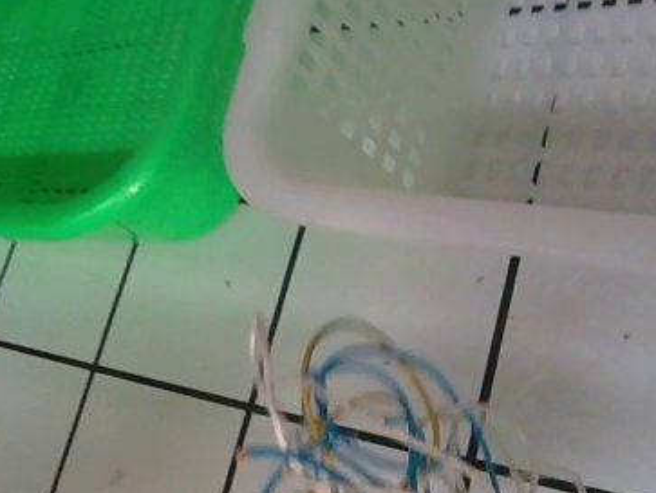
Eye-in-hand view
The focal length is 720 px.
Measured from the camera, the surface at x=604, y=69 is 30.5 cm away.
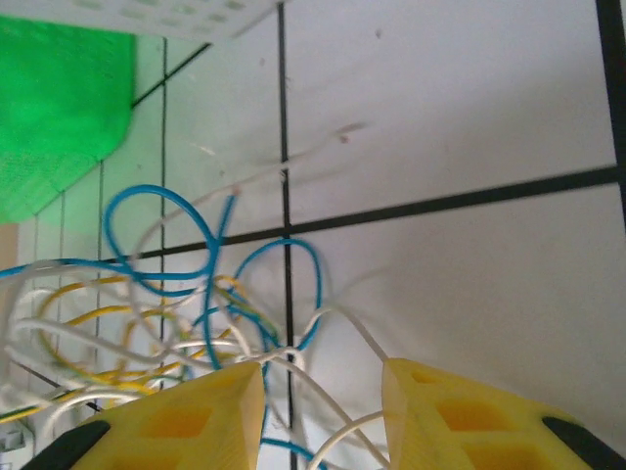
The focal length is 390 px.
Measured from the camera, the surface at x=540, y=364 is 8.4 cm away.
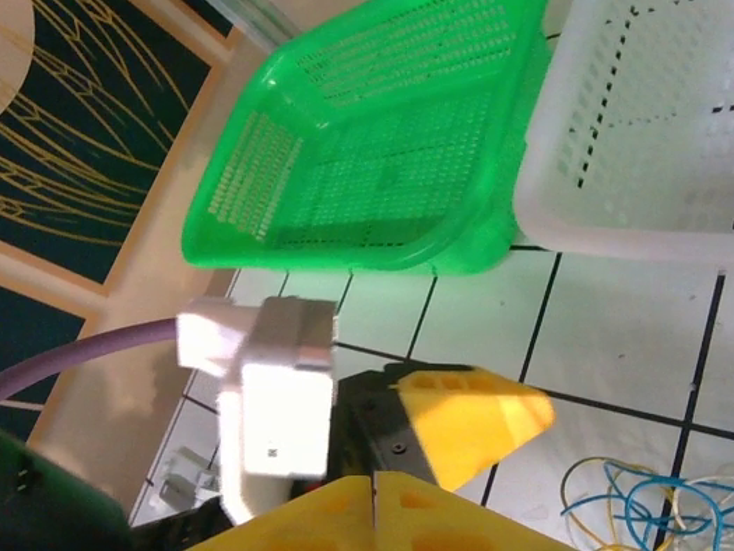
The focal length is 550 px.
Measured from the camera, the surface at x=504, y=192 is 36.0 cm away.
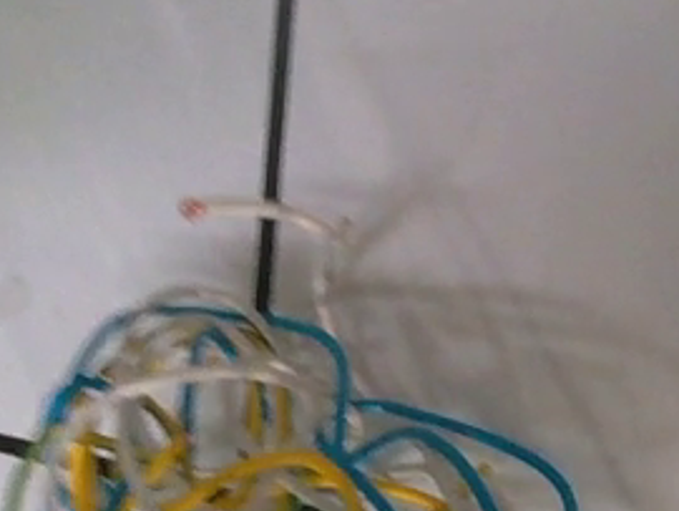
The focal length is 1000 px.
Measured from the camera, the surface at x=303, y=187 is 17.0 cm away.
